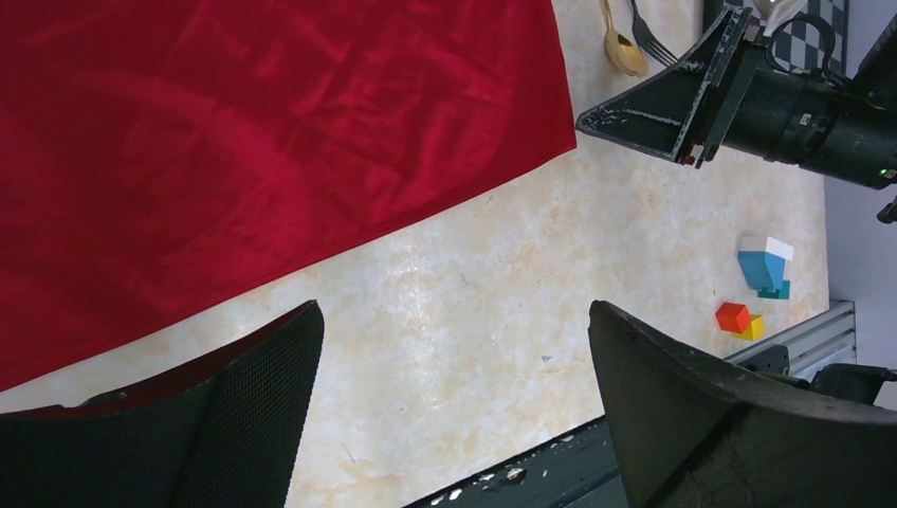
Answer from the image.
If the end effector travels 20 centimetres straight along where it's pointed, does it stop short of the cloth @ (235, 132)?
No.
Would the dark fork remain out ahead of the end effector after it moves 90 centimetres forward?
No.
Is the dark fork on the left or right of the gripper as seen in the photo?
Right.
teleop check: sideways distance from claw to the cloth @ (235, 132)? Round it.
14 centimetres left.
